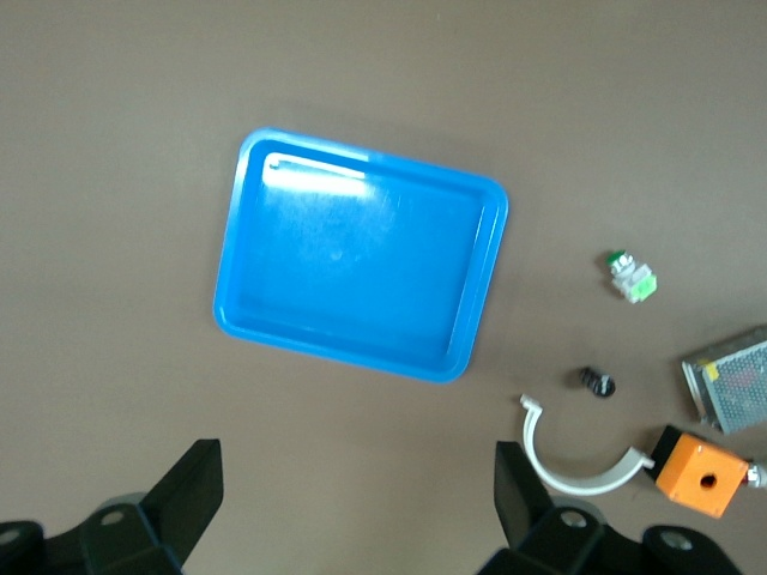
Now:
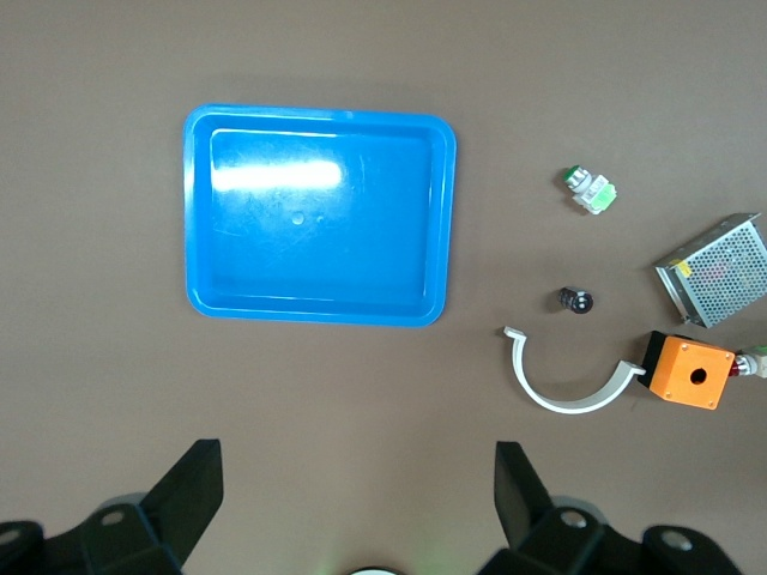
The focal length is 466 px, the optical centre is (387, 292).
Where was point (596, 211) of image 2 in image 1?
[633, 299]
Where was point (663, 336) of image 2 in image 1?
[678, 432]
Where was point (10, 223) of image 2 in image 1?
[49, 208]
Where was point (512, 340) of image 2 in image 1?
[526, 410]
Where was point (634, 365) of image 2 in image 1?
[643, 456]
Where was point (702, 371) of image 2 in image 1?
[713, 477]
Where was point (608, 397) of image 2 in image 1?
[611, 483]
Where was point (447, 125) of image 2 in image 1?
[503, 190]
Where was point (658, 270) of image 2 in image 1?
[684, 365]
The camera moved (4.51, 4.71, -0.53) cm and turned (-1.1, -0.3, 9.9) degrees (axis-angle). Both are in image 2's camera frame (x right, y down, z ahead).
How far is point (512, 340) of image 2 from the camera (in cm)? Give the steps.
Match in image 1: (526, 410)
Lens distortion: small
With the camera's turn undone = (526, 410) rotated by (1.1, 0.3, -9.9) degrees = (545, 375)
Disparity in y = 375 − 340 = 35 px
Pixels from centre = 375 − 292 = 83 px
Depth = (focal length × move down − pixels from centre × move ahead) ÷ disparity = (466 × 4.71 − 83 × (-0.53)) ÷ 35 = (2194.86 − (-43.99)) ÷ 35 = 2238.85 ÷ 35 = 64.0 cm
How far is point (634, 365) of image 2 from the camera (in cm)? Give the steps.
Match in image 1: (643, 456)
Lens distortion: small
With the camera's turn undone = (643, 456) rotated by (1.1, 0.3, -9.9) degrees = (668, 400)
Disparity in y = 400 − 365 = 35 px
Pixels from centre = 400 − 292 = 108 px
Depth = (focal length × move down − pixels from centre × move ahead) ÷ disparity = (466 × 4.71 − 108 × (-0.53)) ÷ 35 = (2194.86 − (-57.24)) ÷ 35 = 2252.1 ÷ 35 = 64.3 cm
